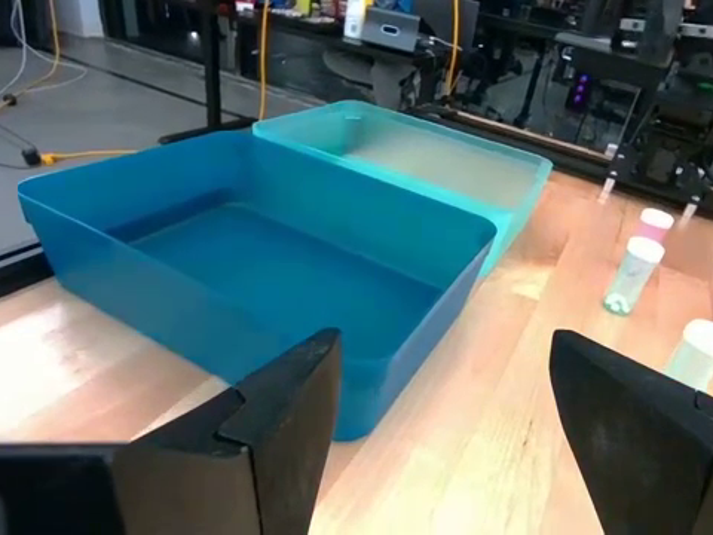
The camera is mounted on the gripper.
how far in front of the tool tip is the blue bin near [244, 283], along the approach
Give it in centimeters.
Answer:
23.1
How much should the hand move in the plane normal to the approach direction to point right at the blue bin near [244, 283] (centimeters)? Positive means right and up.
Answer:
(-12.7, -7.2)
